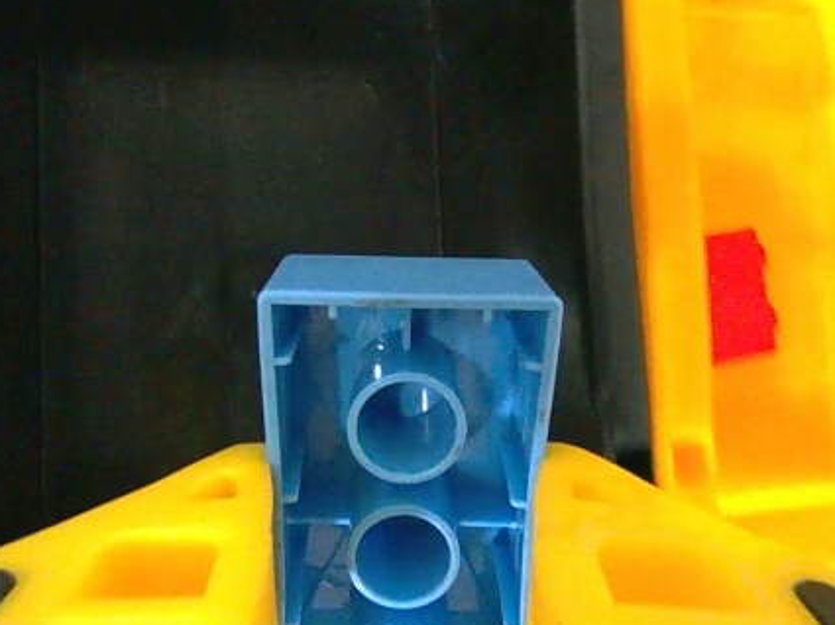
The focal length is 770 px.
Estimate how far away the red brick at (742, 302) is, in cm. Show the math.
Actual size ~ 3.1 cm
Edge pixels: (737, 231), (746, 358)
Apparent size = sqrt((746 - 737)**2 + (358 - 231)**2) = 127 px
Distance from the camera = focal length * actual size / apparent size = 770 * 3.1 / 127 = 18.8 cm
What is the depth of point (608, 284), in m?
0.129
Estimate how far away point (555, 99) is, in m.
0.140
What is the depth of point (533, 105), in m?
0.148
